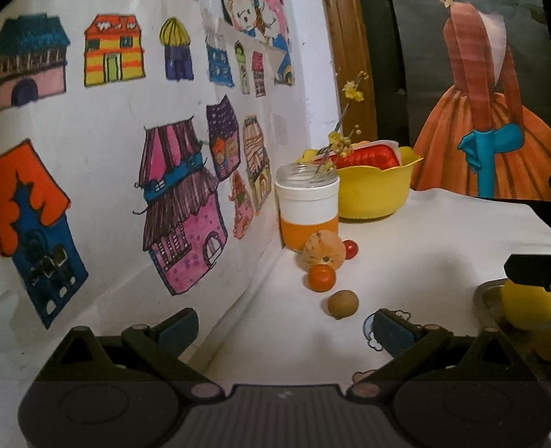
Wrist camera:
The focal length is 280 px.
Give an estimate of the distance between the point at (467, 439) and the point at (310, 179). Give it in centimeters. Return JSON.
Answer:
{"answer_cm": 32.6}
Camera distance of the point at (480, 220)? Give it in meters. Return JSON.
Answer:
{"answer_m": 0.383}
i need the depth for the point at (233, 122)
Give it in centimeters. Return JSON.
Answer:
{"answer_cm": 23.3}
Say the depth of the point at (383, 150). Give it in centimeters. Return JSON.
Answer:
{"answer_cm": 38.9}
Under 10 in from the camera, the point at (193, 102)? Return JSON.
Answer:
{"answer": true}
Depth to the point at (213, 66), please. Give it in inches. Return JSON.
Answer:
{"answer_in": 7.9}
